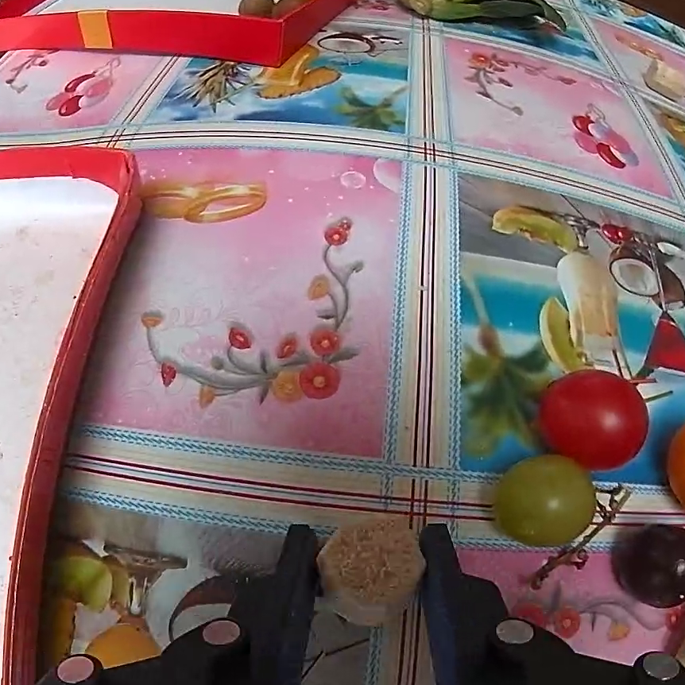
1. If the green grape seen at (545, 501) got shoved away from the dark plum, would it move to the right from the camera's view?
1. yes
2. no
2. no
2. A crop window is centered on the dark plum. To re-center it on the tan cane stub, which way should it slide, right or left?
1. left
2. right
1. left
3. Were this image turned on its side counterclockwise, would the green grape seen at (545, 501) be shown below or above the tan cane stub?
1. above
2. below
1. above
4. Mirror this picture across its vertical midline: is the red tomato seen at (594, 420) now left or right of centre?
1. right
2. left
2. left
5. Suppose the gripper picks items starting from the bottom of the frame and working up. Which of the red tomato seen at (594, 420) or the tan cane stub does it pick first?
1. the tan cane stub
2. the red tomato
1. the tan cane stub
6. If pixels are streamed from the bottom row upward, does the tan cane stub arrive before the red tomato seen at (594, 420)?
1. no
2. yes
2. yes
